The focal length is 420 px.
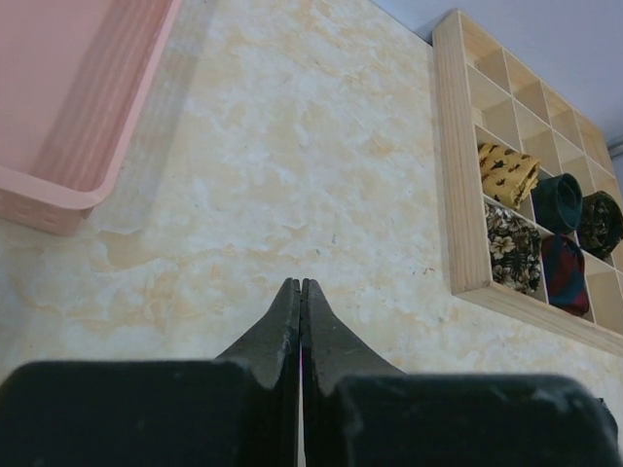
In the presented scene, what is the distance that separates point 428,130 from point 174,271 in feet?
1.32

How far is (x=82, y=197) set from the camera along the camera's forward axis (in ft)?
0.66

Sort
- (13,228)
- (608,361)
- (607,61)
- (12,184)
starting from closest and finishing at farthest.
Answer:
(12,184), (13,228), (608,361), (607,61)

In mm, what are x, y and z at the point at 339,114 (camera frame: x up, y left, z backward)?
(133, -30, -470)

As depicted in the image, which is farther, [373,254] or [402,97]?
[402,97]

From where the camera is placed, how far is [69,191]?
19.9 cm

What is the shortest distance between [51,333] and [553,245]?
564mm

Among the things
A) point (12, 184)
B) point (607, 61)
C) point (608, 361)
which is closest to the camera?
point (12, 184)

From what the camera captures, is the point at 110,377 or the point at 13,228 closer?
the point at 110,377

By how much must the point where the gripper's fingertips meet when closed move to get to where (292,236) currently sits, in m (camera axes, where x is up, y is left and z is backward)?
(0.016, 0.013, -0.226)

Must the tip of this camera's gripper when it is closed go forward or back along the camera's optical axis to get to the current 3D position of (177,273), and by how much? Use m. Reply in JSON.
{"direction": "forward", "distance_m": 0.154}

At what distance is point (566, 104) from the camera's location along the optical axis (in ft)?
2.58

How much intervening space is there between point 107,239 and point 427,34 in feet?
1.99

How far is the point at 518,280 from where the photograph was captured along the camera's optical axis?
17.94 inches

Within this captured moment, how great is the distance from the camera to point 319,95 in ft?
1.51

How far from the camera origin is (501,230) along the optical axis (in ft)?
1.62

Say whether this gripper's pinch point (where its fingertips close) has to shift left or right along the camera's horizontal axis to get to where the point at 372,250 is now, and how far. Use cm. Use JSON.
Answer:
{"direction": "right", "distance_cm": 6.5}

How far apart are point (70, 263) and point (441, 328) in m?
0.36

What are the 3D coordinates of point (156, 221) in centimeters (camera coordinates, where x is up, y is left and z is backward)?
(0.9, 11.5, -30.6)

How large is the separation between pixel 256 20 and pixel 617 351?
0.69 meters

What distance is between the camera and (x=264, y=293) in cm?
33.9

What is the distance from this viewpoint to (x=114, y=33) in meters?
0.33

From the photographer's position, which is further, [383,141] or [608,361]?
[608,361]

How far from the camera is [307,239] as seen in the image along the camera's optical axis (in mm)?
383

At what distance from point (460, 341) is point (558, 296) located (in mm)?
152

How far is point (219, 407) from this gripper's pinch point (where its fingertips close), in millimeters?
117

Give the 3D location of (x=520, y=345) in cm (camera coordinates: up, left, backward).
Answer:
(-13.9, -25.8, -52.3)
